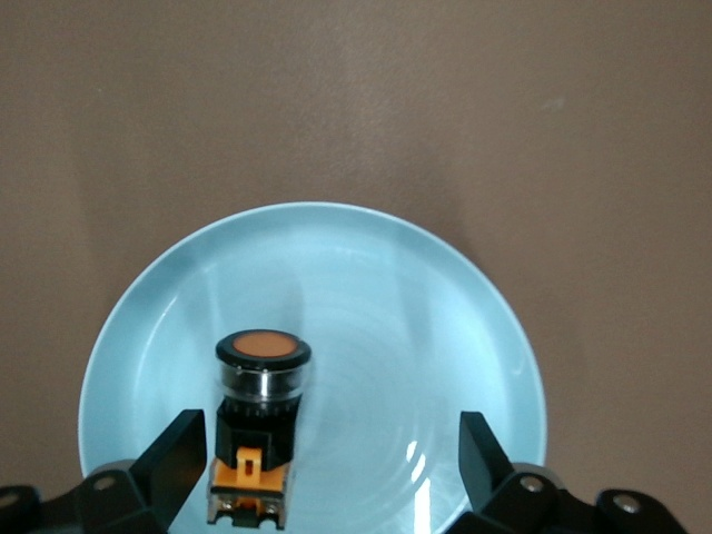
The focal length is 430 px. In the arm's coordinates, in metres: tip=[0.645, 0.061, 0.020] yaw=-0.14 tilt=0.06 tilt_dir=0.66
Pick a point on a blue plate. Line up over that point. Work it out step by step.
Blue plate: pixel (416, 339)
Going straight down, the gripper lands at: (333, 411)
Offset right in the picture ≈ 0.036 m
Offset up in the picture ≈ 0.031 m
Picture right, in the arm's axes = (cos(yaw), sin(yaw)) = (cos(-0.14), sin(-0.14)) = (0.990, -0.140)
Picture up, in the arm's axes = (-sin(yaw), cos(yaw)) = (0.140, 0.990)
Move = offset right · picture right + offset up · picture up = 0.036 · (0.990, -0.140) + 0.031 · (0.140, 0.990) = (0.040, 0.026) m
New position = tip + move = (0.645, 0.061) + (0.040, 0.026) = (0.685, 0.087) m
Distance to move = √(0.040² + 0.026²) = 0.048 m
Lined up before moving (within 0.02 m)? 0.048 ≥ 0.02, so no
